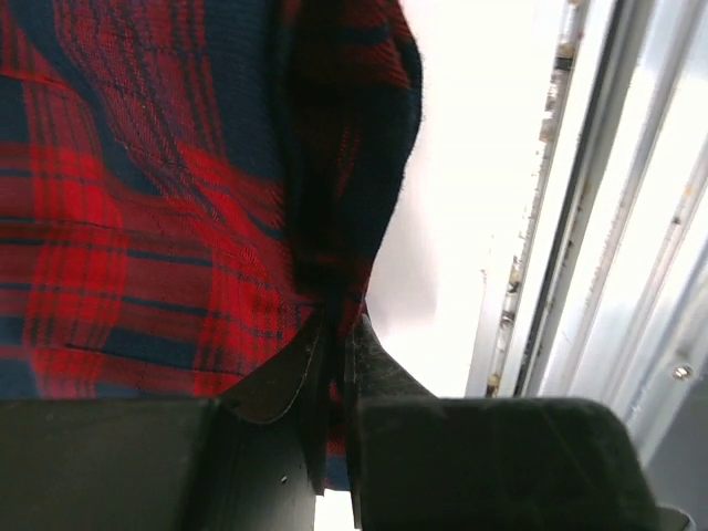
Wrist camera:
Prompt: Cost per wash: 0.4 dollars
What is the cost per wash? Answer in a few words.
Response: 0.4 dollars

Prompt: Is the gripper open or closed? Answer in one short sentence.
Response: The gripper is closed.

Prompt: Could you estimate how far pixel (597, 29) is from the camera? In millimetres, please.
Response: 172mm

Prompt: Tell me which of pixel (38, 91) and pixel (271, 196) sits nearer to the lens.
Response: pixel (271, 196)

Prompt: Between pixel (201, 169) and the plaid skirt seen at (133, 221), which is further from where the shot was taken?
Response: the plaid skirt seen at (133, 221)

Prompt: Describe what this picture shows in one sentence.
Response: A dark gripper pinches a piece of red and navy plaid fabric over a white surface, with silver metal rails on the right.

Prompt: ok so pixel (226, 291) and pixel (688, 405), which one is further away from the camera in this shot
Response: pixel (688, 405)

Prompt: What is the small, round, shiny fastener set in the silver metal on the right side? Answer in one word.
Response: Screw

